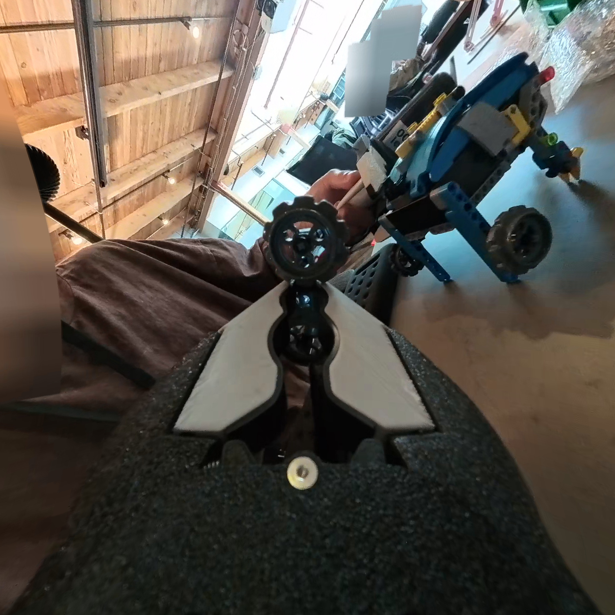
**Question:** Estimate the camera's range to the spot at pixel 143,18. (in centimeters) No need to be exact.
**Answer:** 291

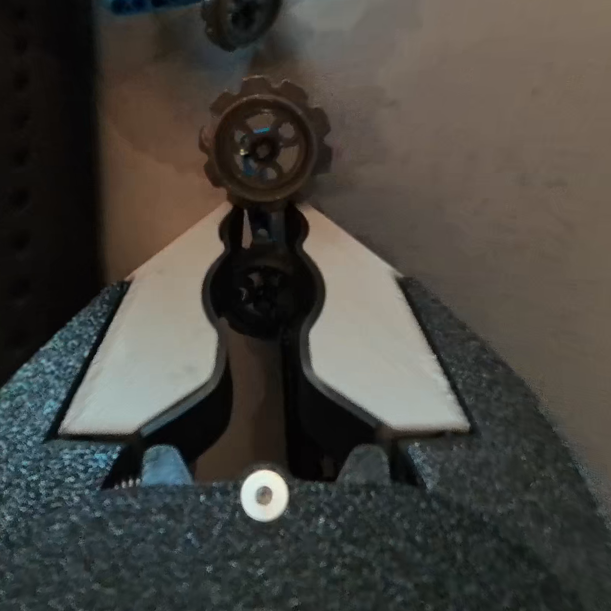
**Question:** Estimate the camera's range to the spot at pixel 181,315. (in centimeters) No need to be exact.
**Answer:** 8

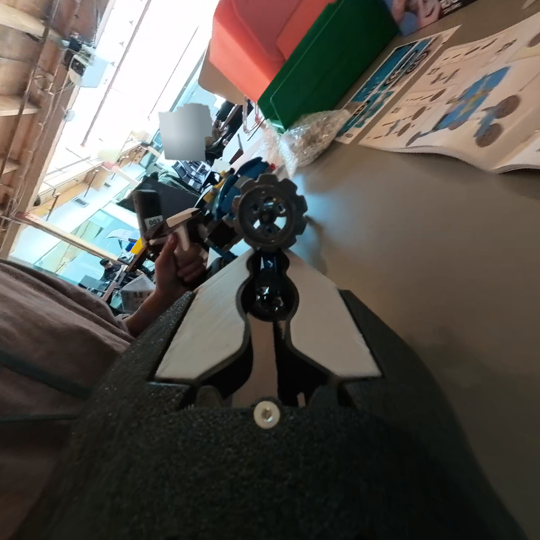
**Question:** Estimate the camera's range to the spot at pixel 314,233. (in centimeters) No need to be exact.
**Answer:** 28

